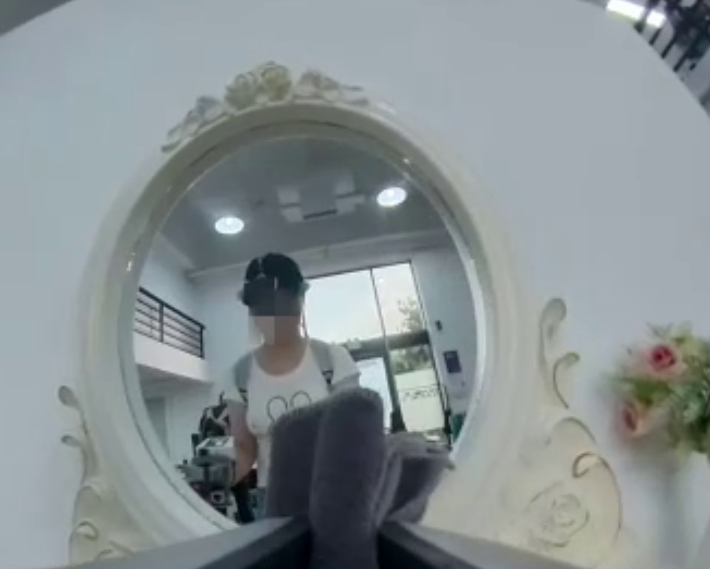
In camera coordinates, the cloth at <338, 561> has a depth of 80 millimeters.
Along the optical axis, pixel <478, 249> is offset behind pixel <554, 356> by 58 millimeters.
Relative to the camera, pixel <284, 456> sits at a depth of 104 millimeters.
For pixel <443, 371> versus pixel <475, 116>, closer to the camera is pixel <443, 371>.
